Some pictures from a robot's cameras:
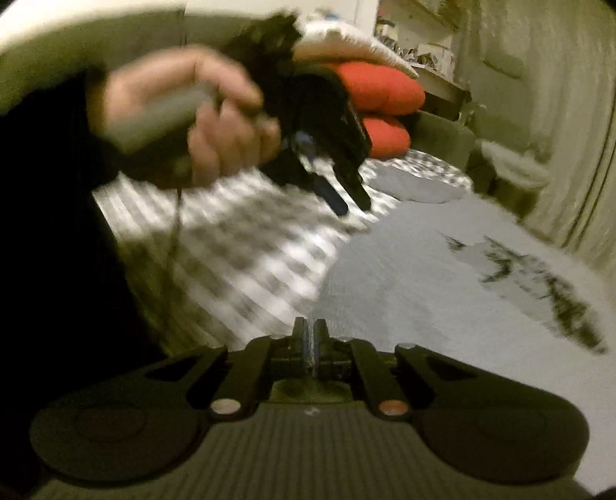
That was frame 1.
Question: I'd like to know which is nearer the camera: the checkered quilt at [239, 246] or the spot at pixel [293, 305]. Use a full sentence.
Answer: Between the checkered quilt at [239, 246] and the spot at pixel [293, 305], the lens is nearest to the spot at pixel [293, 305].

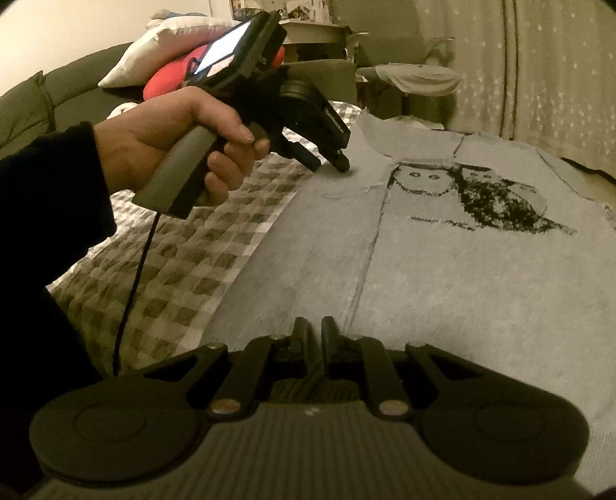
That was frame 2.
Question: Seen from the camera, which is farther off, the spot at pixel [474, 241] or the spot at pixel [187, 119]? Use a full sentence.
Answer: Between the spot at pixel [187, 119] and the spot at pixel [474, 241], the one that lies farther from the camera is the spot at pixel [474, 241].

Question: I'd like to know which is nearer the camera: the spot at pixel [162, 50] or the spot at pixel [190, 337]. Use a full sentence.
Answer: Measured from the camera, the closer of the spot at pixel [162, 50] and the spot at pixel [190, 337] is the spot at pixel [190, 337].

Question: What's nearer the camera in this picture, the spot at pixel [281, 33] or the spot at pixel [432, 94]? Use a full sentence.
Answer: Comparing how far the spot at pixel [281, 33] and the spot at pixel [432, 94] are from the camera, the nearer is the spot at pixel [281, 33].

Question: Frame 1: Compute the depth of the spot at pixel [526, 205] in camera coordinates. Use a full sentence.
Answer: The camera is separated from the spot at pixel [526, 205] by 148.3 centimeters.

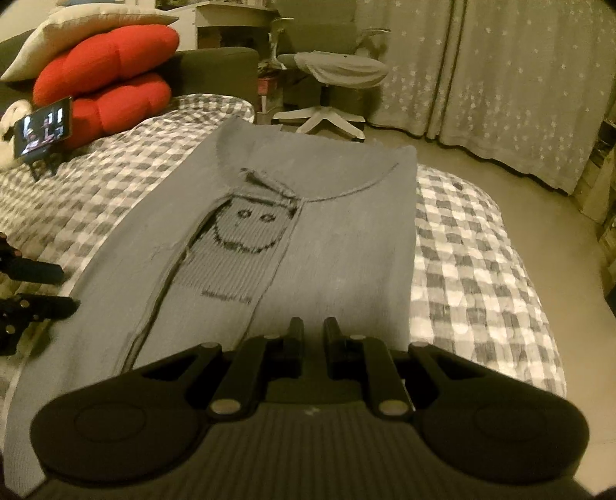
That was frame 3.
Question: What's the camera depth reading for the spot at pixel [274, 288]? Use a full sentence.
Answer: The estimated depth of the spot at pixel [274, 288] from the camera is 18.9 centimeters.

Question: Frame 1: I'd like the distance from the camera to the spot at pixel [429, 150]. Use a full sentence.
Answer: The spot at pixel [429, 150] appears at a camera distance of 73.9 centimeters.

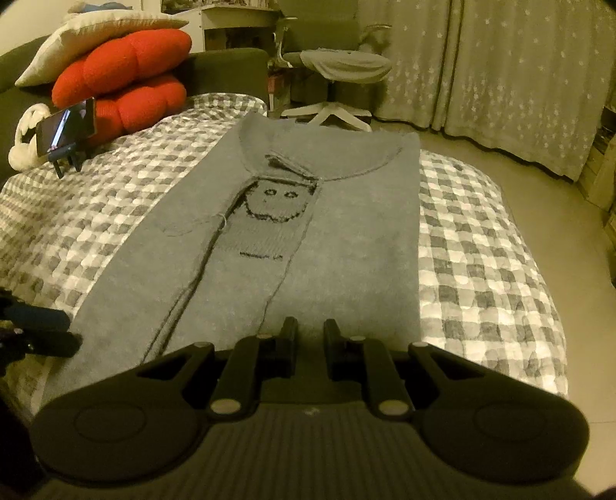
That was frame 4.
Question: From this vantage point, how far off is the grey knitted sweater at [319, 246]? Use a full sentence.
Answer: The distance from the camera to the grey knitted sweater at [319, 246] is 22.6 centimeters.

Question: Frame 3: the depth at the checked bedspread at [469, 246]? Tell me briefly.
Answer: The checked bedspread at [469, 246] sits 25.5 centimeters from the camera.

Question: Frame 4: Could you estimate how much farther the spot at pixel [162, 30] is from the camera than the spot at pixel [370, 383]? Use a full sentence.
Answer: The spot at pixel [162, 30] is farther from the camera than the spot at pixel [370, 383] by 38.4 centimeters.

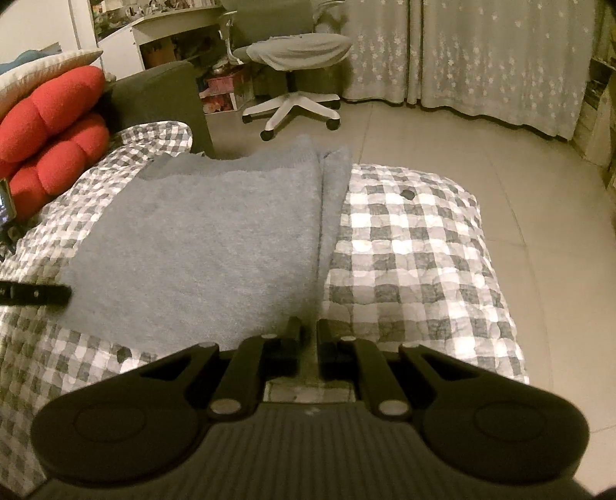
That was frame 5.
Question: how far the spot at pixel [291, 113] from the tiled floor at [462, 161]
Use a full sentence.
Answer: The distance from the spot at pixel [291, 113] to the tiled floor at [462, 161] is 94.3 centimeters.

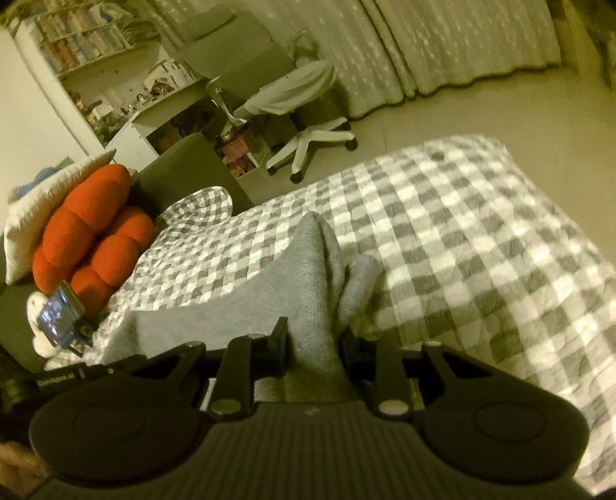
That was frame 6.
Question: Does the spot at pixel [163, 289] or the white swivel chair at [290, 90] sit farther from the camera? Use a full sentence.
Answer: In terms of distance to the camera, between the spot at pixel [163, 289] and the white swivel chair at [290, 90] the larger belongs to the white swivel chair at [290, 90].

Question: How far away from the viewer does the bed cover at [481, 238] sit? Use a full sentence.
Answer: The z-distance from the camera to the bed cover at [481, 238] is 18.6 centimeters.

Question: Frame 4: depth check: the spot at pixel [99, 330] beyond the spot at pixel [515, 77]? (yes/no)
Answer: No

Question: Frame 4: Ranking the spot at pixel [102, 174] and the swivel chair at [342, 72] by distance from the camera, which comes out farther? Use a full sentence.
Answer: Of the spot at pixel [102, 174] and the swivel chair at [342, 72], the one farther from the camera is the swivel chair at [342, 72].

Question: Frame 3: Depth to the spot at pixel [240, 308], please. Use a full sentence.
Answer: The estimated depth of the spot at pixel [240, 308] from the camera is 18.2 centimeters.

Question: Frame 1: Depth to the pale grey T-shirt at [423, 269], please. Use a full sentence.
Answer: Seen from the camera, the pale grey T-shirt at [423, 269] lies at a depth of 26.8 centimeters.

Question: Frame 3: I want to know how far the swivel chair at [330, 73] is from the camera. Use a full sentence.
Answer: The swivel chair at [330, 73] appears at a camera distance of 109.9 centimeters.

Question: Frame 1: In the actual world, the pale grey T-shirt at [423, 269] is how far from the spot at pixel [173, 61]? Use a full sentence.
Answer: The pale grey T-shirt at [423, 269] and the spot at pixel [173, 61] sit about 28.0 centimeters from each other.

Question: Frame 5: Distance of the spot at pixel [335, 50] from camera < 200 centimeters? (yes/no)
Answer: Yes

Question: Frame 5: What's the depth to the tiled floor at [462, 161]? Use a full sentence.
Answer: The distance between the lens and the tiled floor at [462, 161] is 109.6 centimeters.

